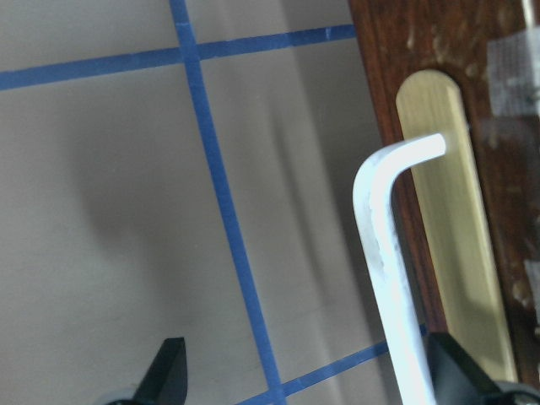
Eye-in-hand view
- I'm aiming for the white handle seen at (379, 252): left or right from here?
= right
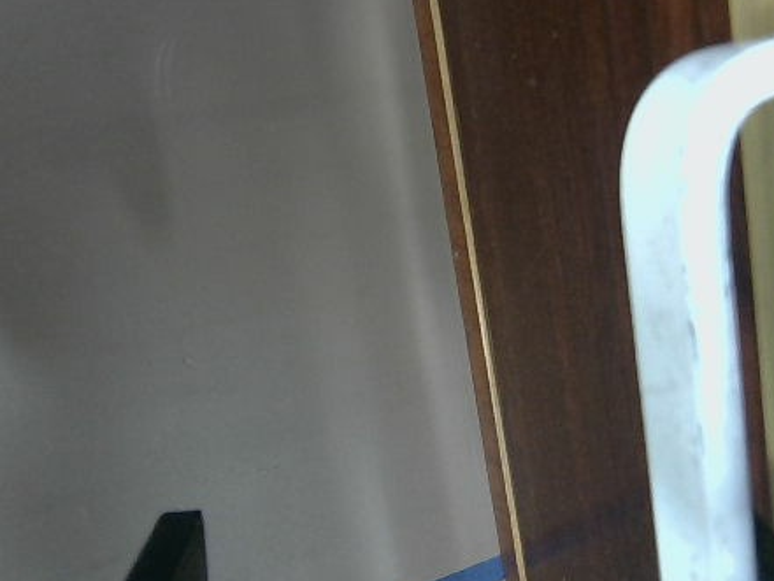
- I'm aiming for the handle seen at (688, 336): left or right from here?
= right
